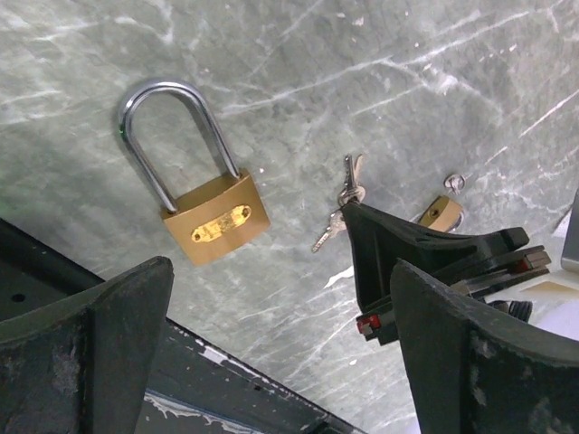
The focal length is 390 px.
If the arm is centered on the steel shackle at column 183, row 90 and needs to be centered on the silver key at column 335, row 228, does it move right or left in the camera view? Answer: right
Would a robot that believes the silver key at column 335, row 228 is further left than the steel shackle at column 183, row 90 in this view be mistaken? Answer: yes
